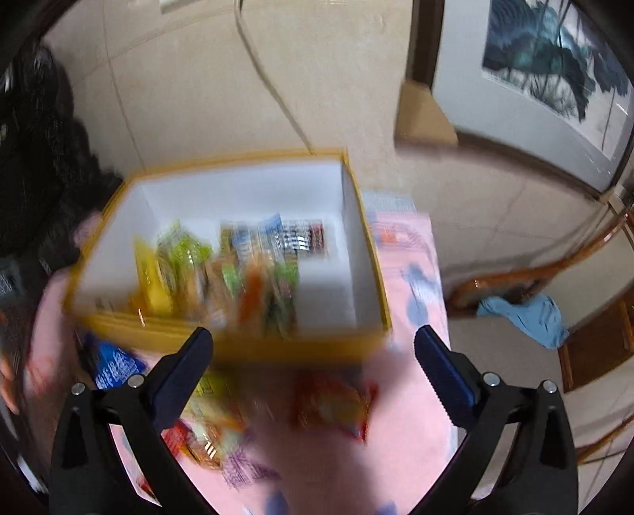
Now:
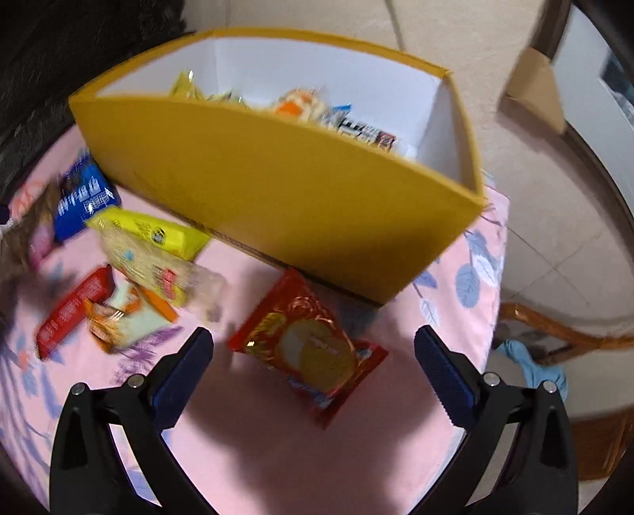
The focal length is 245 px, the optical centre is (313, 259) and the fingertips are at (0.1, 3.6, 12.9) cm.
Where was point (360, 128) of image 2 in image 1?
[293, 227]
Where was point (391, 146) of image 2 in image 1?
[322, 235]
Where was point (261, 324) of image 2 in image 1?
[301, 408]
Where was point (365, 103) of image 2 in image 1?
[289, 205]
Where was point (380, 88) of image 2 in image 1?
[297, 189]
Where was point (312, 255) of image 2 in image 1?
[307, 359]
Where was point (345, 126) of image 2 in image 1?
[284, 234]
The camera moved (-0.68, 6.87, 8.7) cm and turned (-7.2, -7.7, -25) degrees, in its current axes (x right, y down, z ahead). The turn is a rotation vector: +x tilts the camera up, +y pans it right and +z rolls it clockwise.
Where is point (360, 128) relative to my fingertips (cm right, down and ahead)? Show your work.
Same point in image 1: (293, 227)
Lens distortion: too large to triangulate
Estimated depth ≈ 22.6 cm
Right of the camera ≈ 4.9 cm
Down from the camera ≈ -13.7 cm
Offset = (right, down, depth) - fingertips = (4.9, -13.7, 22.6) - (0.1, 3.6, 12.9) = (4.8, -17.3, 9.7) cm
Would the fingertips close on that exact spot? no
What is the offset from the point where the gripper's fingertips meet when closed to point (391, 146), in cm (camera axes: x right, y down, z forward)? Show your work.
Same point in image 1: (322, 235)
Lens distortion: too large to triangulate
Estimated depth ≈ 22.9 cm
Right of the camera ≈ 8.2 cm
Down from the camera ≈ -11.9 cm
Offset = (right, down, depth) - fingertips = (8.2, -11.9, 22.9) - (0.1, 3.6, 12.9) = (8.1, -15.5, 10.0) cm
Would the fingertips close on that exact spot? no
